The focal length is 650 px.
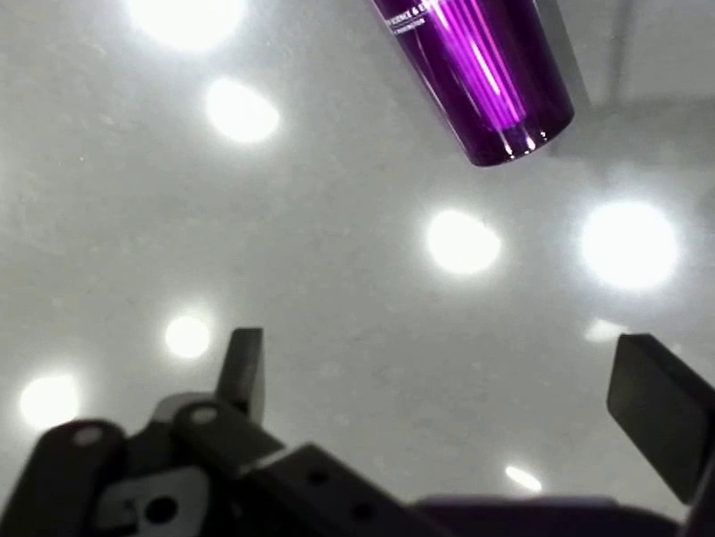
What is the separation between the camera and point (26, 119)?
47.1 centimetres

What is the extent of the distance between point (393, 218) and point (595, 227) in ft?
0.47

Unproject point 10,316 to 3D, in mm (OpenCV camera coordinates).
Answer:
(-297, 41, 542)

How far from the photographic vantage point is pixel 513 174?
1.515 ft

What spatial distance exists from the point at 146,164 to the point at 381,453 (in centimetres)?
31.1

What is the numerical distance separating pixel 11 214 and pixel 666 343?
1.696 feet

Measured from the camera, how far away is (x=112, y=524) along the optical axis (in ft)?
0.33

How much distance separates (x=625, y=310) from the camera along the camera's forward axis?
1.630 feet

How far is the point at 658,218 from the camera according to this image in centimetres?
46.8

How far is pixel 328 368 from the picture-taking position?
53.8cm

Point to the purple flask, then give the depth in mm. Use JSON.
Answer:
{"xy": [476, 57], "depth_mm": 366}

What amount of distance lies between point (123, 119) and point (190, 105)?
0.05 m

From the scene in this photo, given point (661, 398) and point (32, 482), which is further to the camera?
point (661, 398)

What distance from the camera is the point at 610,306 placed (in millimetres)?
496

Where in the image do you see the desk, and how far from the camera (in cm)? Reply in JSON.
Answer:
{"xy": [365, 340], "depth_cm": 52.4}

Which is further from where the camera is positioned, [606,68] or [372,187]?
[372,187]

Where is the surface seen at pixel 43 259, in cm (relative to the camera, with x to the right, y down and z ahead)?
(-25.5, -0.8, 51.8)

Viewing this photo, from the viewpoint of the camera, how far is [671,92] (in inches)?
17.10

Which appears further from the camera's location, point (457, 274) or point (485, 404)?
point (485, 404)
